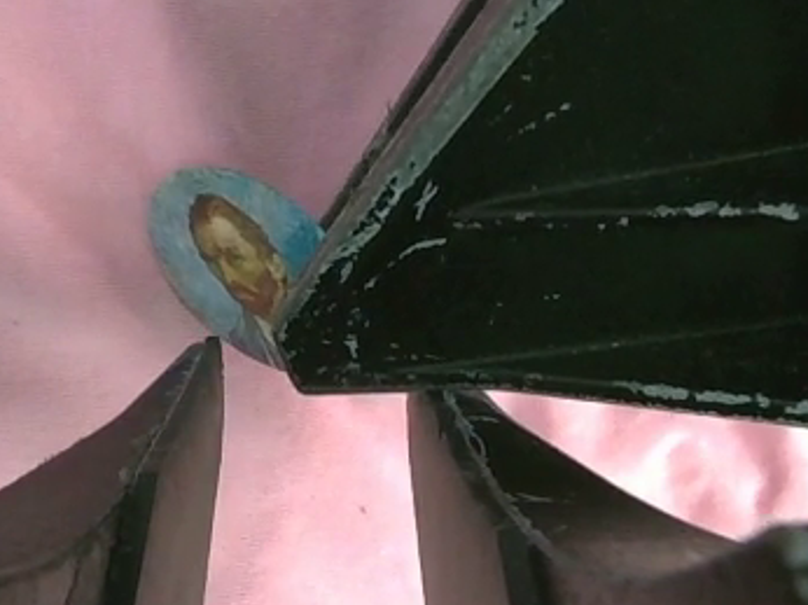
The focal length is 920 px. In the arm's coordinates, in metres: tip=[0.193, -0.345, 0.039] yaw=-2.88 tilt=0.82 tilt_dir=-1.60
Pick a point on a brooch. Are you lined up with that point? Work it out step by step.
Brooch: pixel (230, 248)
Where the gripper would land, going straight down: (276, 341)
Gap right in the picture ≈ -0.011 m
Gap up in the picture ≈ 0.018 m
Picture right, in the arm's axes = (cos(yaw), sin(yaw)) = (cos(-2.88), sin(-2.88)) = (-0.966, -0.259)
Picture up, in the arm's axes = (-sin(yaw), cos(yaw)) = (0.259, -0.966)
Move = gap right × picture right + gap up × picture up = -0.011 × (-0.966, -0.259) + 0.018 × (0.259, -0.966) = (0.015, -0.015) m
Goal = tip + move = (0.193, -0.345) + (0.015, -0.015) = (0.208, -0.360) m
Distance to move = √(0.015² + (-0.015)²) = 0.021 m
Lined up (within 0.02 m)? 0.021 ≥ 0.02, so no
